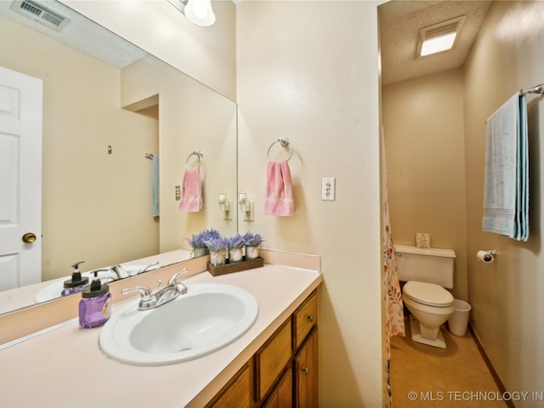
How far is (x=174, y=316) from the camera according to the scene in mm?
842

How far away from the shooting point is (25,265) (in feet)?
2.20

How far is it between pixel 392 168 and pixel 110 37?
254 cm

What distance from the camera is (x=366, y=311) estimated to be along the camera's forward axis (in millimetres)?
1064

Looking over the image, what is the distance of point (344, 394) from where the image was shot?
3.65 feet

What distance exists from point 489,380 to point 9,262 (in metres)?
2.60

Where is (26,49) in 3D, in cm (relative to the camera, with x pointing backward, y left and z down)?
(-67, 74, -47)

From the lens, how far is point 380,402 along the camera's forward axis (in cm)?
103

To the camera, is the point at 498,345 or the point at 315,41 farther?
the point at 498,345

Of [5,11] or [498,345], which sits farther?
[498,345]

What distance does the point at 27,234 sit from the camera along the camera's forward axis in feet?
2.22

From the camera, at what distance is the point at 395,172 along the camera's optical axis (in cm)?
237

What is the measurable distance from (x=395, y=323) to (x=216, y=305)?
3.90 ft

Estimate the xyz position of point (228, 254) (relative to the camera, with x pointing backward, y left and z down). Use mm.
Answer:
(-1231, 242, 291)

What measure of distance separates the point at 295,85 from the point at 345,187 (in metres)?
0.66

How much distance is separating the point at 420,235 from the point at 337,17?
7.03 ft

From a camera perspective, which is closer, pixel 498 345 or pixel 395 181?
pixel 498 345

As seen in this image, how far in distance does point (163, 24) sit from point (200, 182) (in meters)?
0.78

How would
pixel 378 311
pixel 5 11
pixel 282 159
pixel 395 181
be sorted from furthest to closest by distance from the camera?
pixel 395 181, pixel 282 159, pixel 378 311, pixel 5 11

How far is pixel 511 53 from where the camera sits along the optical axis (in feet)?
4.00

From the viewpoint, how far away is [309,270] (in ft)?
3.87

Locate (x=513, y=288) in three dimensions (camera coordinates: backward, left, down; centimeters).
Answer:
(-121, -142, 49)

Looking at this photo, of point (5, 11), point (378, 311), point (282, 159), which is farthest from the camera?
point (282, 159)
